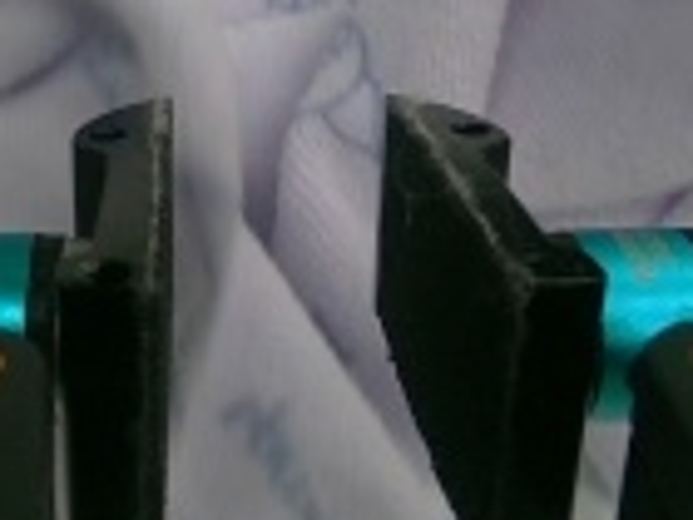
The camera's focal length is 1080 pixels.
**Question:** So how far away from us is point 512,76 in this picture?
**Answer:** 0.175 m

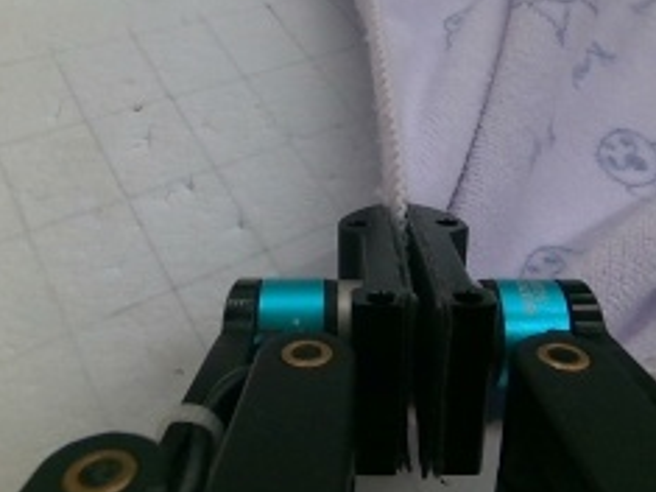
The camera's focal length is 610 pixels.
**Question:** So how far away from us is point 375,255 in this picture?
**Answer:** 0.087 m

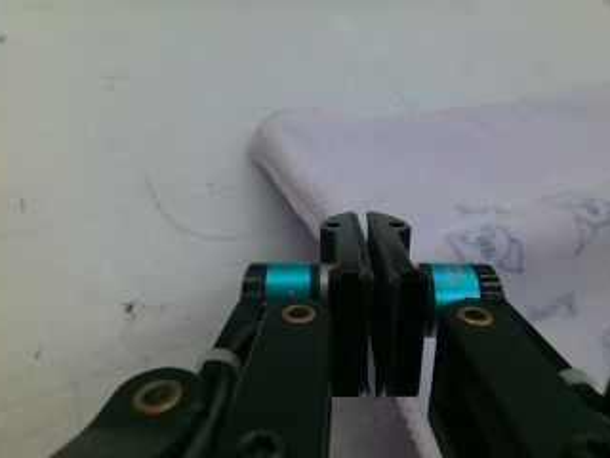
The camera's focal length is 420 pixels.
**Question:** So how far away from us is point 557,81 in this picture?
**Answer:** 0.289 m

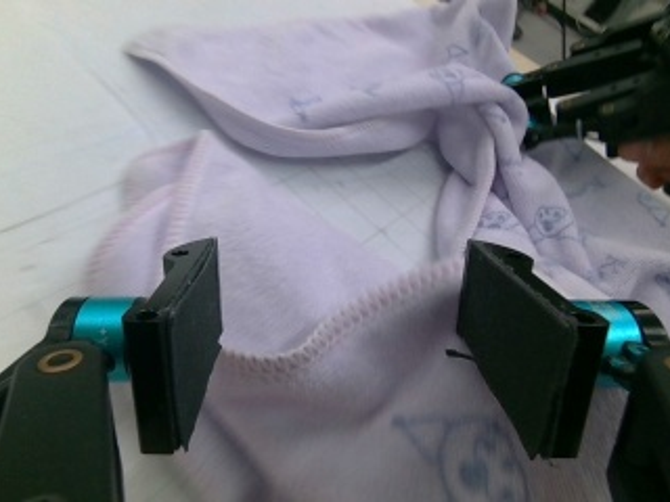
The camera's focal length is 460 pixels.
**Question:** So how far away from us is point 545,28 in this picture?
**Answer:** 2.663 m

